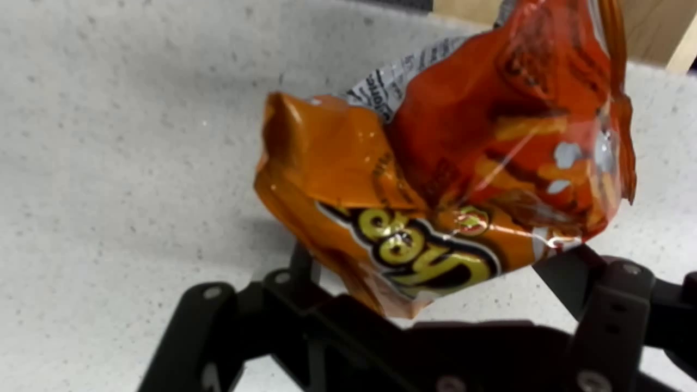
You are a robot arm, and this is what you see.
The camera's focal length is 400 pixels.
camera to pixel (x=539, y=270) distance pls
In centimetres, please. Format: JSON
=> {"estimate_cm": 15.7}
Which one is closer to the lens, pixel (x=40, y=377) or pixel (x=170, y=191), in this image? Format: JSON
=> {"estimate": "pixel (x=170, y=191)"}
Can you tell how far pixel (x=660, y=141) is from the camera? In centimetres, please. Format: JSON
=> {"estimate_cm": 15.2}
What's the range from the camera to pixel (x=668, y=167)? In centimetres, please. Format: JSON
=> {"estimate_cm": 15.7}
What's the camera depth reading for pixel (x=403, y=290)? In centimetres, please. Format: JSON
=> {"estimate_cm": 10.7}
How much distance separates the camera from pixel (x=230, y=97)? In centimetres, please. Format: JSON
=> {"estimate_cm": 14.1}
